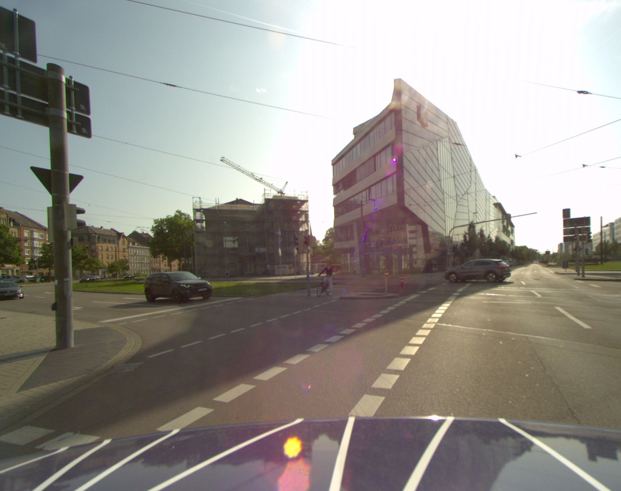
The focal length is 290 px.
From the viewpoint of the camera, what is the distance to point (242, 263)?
58122 mm

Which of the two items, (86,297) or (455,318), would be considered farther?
(86,297)

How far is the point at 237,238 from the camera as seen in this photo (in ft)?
187

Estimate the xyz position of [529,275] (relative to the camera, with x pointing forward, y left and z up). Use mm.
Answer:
(23538, -19667, -2566)

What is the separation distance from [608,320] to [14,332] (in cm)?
1706

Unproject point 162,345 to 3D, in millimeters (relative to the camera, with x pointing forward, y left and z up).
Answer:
(7574, 3537, -2472)

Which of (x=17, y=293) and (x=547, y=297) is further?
(x=17, y=293)

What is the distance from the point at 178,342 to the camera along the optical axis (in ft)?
25.5

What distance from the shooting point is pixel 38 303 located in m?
22.3

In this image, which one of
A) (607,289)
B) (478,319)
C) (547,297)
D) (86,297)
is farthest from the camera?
(86,297)

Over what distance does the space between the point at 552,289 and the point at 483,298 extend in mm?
5570

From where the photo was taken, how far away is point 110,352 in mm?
7184

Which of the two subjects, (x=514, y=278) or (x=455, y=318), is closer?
(x=455, y=318)

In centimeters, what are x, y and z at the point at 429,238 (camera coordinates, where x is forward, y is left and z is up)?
(3710, -1588, 96)

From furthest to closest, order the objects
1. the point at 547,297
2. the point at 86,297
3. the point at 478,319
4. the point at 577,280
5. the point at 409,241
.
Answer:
the point at 409,241, the point at 86,297, the point at 577,280, the point at 547,297, the point at 478,319

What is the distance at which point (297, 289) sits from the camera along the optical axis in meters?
20.4

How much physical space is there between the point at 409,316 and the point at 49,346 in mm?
9438

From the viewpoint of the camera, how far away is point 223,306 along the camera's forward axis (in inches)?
566

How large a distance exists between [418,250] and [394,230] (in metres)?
11.9

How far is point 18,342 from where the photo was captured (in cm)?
874

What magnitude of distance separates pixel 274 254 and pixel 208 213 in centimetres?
1383

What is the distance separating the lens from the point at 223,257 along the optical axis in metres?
57.5

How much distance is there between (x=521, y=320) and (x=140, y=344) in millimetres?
9849
